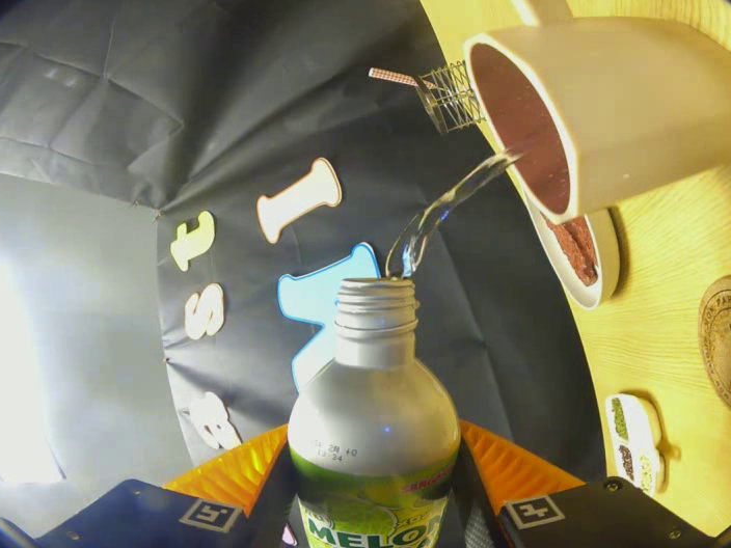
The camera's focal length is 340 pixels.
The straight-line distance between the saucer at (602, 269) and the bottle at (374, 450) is 0.236 metres.
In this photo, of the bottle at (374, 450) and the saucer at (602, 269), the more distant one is the saucer.
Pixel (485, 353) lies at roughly 0.568 metres from the camera.
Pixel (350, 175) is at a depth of 0.797 metres.
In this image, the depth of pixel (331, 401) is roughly 0.102 metres.
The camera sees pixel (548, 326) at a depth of 0.523 metres.
